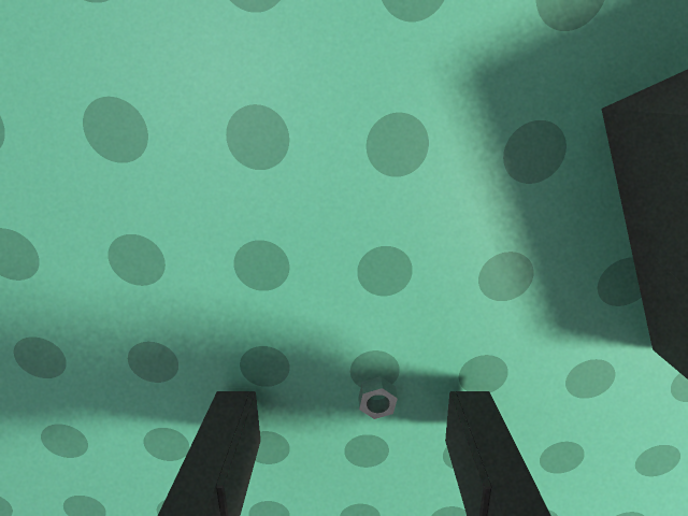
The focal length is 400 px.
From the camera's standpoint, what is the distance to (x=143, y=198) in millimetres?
124

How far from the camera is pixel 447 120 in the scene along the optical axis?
116 millimetres

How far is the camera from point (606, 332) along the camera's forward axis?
14.4cm

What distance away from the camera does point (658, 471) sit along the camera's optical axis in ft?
0.563

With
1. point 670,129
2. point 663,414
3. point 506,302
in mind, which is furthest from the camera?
point 663,414

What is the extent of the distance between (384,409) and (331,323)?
0.039 m

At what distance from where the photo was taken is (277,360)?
14.8 cm

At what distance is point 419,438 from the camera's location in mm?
163

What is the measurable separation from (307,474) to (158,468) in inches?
2.47

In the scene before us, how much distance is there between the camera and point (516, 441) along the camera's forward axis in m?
0.164

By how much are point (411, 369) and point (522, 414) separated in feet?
0.166

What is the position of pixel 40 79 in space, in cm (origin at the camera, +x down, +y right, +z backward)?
(-4.9, -8.4, -11.1)

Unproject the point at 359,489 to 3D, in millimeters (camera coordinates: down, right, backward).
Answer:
(101, 7, -175)

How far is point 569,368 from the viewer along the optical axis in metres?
0.150

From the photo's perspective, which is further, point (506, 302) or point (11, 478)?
point (11, 478)

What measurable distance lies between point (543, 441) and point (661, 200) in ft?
0.353

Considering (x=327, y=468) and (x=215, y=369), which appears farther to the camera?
(x=327, y=468)
